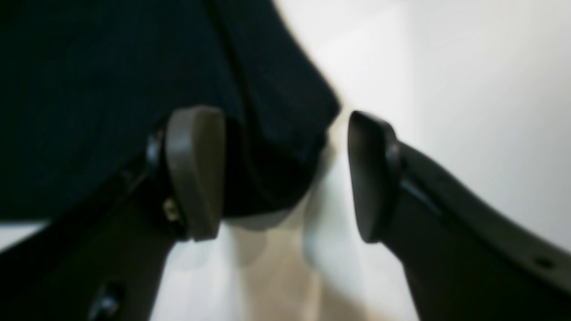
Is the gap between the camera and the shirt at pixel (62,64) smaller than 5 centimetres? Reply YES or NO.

NO

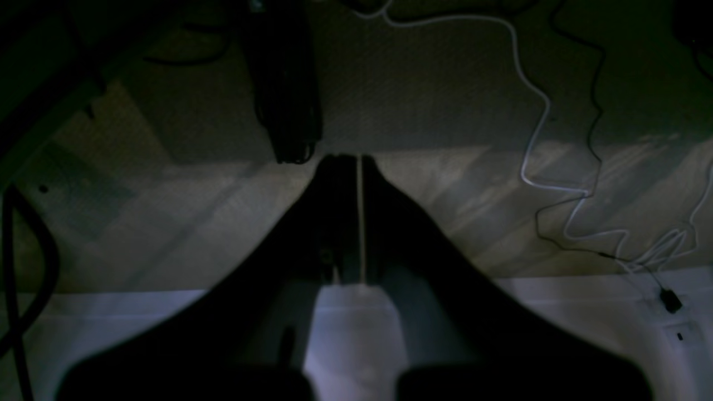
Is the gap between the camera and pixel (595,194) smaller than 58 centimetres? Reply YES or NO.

NO

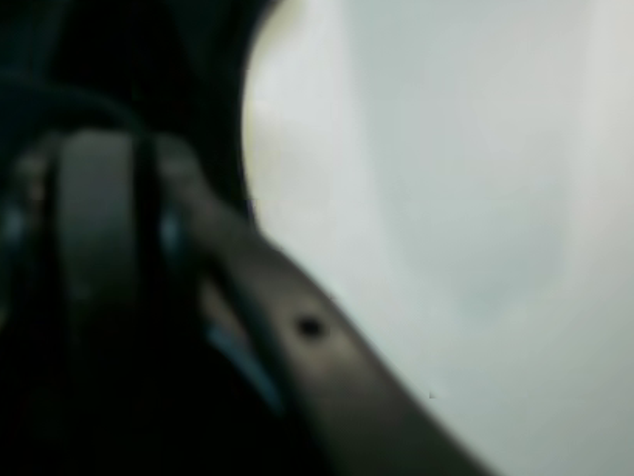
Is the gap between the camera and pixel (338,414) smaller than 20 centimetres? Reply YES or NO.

YES

